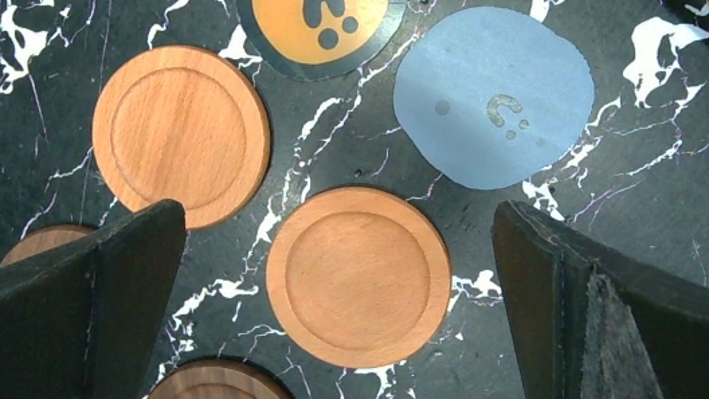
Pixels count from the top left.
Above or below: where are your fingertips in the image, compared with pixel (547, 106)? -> below
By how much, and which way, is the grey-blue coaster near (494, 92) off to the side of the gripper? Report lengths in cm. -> right by 6.9 centimeters
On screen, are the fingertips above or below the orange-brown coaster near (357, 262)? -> above
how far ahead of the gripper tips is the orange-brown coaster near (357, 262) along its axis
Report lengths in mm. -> 38 millimeters
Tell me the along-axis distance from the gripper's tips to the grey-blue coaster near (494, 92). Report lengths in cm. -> 9.2 centimeters
